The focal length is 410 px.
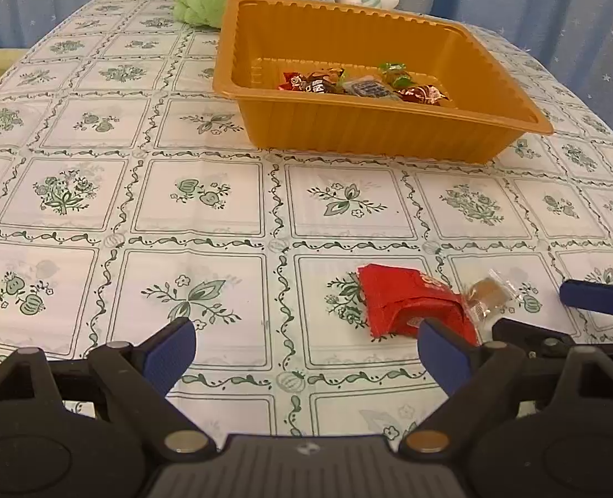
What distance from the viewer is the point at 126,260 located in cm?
22.4

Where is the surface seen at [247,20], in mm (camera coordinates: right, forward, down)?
(-62, 375, -234)

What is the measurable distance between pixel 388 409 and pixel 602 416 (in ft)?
0.461

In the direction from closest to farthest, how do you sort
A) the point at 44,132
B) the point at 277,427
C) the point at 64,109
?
the point at 277,427 → the point at 44,132 → the point at 64,109

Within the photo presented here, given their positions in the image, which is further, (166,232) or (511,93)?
(511,93)

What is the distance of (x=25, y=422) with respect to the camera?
5.7 centimetres

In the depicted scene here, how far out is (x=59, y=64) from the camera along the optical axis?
0.368 metres

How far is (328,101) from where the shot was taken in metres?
0.253

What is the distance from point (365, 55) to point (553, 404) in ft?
1.410

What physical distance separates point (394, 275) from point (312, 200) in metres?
0.091

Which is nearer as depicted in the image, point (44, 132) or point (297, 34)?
point (44, 132)

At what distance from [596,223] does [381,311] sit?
0.266m

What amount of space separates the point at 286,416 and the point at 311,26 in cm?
37.7

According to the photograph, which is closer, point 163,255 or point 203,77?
point 163,255

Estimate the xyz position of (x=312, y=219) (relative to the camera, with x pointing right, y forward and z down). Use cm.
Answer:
(0.4, 26.9, -1.9)

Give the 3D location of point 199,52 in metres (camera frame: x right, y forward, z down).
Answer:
(-0.121, 0.414, -0.218)

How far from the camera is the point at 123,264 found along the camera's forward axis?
0.223 meters

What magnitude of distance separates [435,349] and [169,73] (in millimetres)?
369

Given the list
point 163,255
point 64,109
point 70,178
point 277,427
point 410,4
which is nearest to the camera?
point 277,427

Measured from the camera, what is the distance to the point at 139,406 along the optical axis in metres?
0.070

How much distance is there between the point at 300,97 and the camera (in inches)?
9.81

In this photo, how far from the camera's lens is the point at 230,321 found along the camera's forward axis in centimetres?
21.0

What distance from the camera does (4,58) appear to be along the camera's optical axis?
769 millimetres
